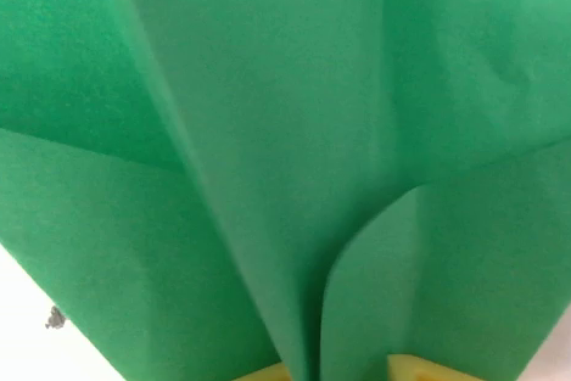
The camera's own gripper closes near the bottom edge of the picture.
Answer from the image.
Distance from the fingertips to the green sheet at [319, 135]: 4.9cm.
